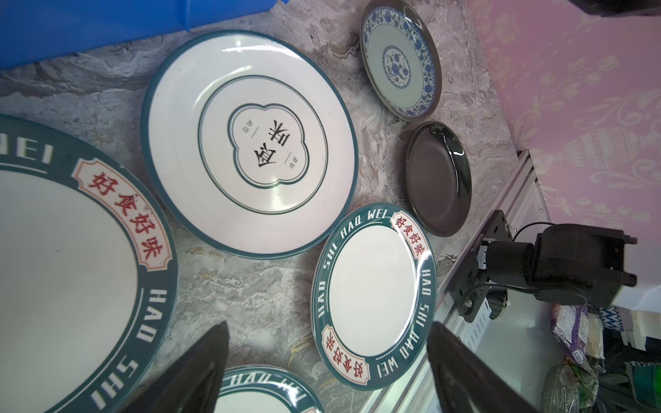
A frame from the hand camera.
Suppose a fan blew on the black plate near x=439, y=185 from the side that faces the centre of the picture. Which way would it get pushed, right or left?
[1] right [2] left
[1] right
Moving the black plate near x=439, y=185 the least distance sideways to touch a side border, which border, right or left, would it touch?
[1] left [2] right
[2] right
